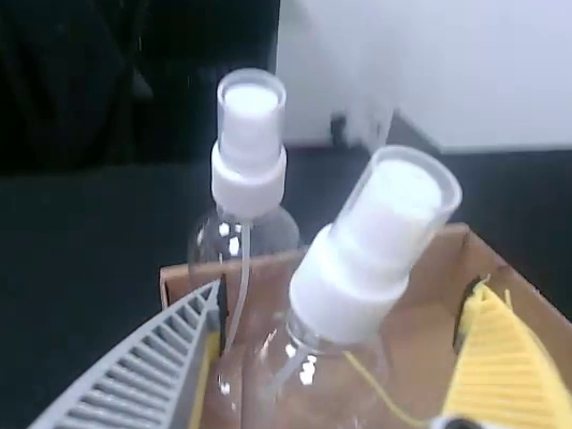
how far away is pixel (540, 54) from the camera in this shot approx. 92.3 centimetres
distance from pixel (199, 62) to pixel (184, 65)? approx. 5.2 centimetres
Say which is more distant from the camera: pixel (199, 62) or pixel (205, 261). pixel (199, 62)
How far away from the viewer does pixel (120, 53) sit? approx. 57.9 centimetres
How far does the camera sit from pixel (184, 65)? approx. 146.2 centimetres
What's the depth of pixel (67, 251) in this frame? approx. 30.1 centimetres
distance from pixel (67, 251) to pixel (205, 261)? approx. 17.4 centimetres
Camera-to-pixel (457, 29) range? approx. 112.9 centimetres
